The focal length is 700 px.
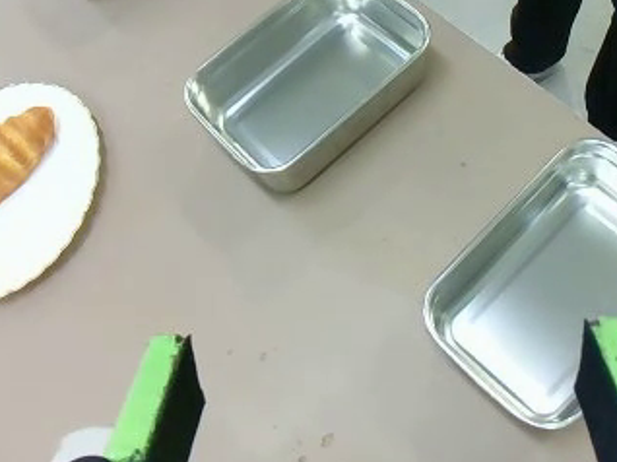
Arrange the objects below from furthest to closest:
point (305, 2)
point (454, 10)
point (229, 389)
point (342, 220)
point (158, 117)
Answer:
point (454, 10) → point (158, 117) → point (305, 2) → point (342, 220) → point (229, 389)

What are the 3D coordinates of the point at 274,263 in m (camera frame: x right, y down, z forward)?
(-0.026, 0.025, 0.538)

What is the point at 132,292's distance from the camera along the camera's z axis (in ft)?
1.817

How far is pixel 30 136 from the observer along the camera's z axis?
60.8 cm

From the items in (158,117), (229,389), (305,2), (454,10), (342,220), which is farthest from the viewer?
(454,10)

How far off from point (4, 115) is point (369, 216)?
38.1 centimetres

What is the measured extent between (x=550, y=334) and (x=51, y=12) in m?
0.596

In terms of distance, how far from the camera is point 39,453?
0.517 metres

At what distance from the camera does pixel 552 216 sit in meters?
0.493

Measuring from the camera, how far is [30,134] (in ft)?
1.997

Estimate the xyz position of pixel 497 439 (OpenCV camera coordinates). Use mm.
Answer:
(126, 144, 450)

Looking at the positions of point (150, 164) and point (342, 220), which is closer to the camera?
point (342, 220)

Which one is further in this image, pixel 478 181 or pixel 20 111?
pixel 20 111

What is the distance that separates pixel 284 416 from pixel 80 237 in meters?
0.238

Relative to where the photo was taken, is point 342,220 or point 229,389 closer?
point 229,389

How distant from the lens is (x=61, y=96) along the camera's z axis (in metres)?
0.635

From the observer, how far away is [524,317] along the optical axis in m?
0.479

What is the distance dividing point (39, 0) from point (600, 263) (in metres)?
0.634

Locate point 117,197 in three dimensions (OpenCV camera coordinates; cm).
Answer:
(-16.6, -2.7, 59.3)

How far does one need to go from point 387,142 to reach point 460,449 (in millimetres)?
246

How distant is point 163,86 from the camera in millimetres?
629

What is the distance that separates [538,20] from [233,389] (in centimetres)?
117.3

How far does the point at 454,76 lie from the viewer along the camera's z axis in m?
0.564
